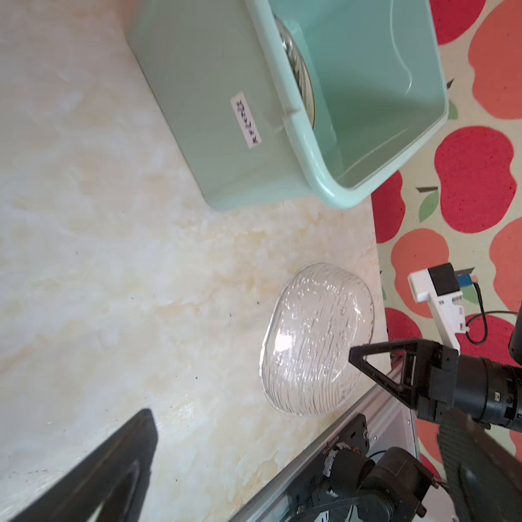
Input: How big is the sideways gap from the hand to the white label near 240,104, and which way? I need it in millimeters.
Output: Looks like 44 millimeters to the left.
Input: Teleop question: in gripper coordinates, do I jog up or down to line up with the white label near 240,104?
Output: Move the gripper up.
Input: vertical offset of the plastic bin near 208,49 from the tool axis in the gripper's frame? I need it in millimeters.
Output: Shift 120 millimeters up.
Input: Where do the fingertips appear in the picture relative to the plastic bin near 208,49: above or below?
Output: In the picture, the fingertips are below the plastic bin near 208,49.
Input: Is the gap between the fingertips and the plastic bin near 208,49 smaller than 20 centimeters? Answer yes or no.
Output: no
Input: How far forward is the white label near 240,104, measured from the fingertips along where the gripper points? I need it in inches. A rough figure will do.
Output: That'd be 8 inches.
